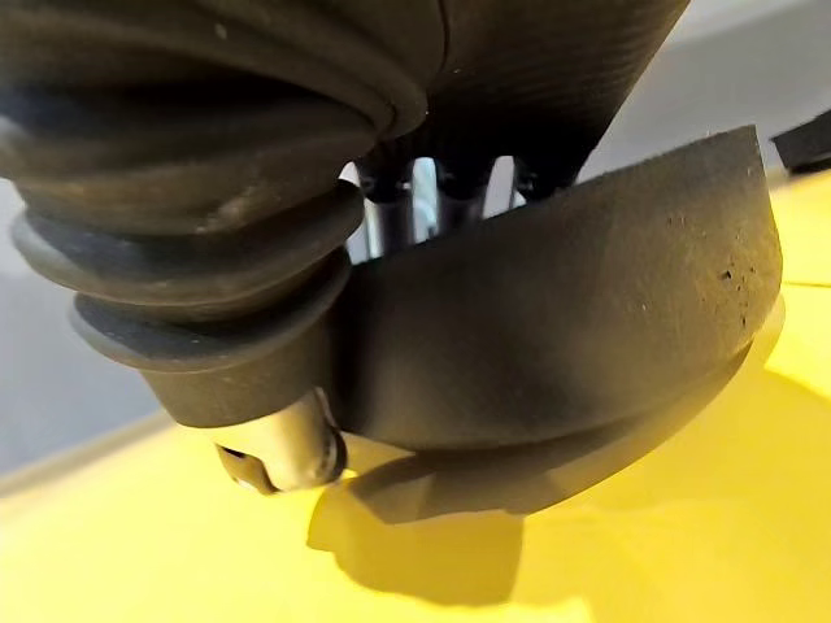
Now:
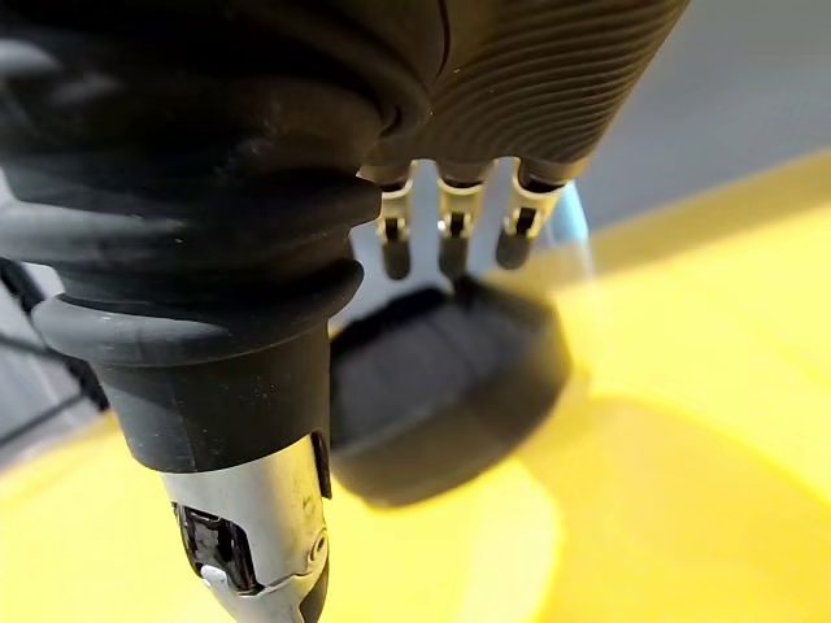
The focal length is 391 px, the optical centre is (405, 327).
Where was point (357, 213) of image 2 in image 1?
on the gripper
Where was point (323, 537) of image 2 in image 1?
on the gripper
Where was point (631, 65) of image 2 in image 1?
on the gripper
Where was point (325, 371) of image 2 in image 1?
on the gripper
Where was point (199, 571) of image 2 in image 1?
on the gripper
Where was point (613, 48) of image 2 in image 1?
on the gripper
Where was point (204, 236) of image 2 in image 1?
on the gripper
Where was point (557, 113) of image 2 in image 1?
on the gripper
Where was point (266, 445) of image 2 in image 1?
on the gripper
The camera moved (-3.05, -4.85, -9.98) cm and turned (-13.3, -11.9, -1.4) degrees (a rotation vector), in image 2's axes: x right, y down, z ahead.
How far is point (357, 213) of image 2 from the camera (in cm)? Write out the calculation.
Match in image 1: it moves with the camera, so can't triangulate
Depth by eye ~ 6.6 cm
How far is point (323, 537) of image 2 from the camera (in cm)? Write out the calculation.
Match in image 1: it moves with the camera, so can't triangulate
Depth by eye ~ 9.1 cm
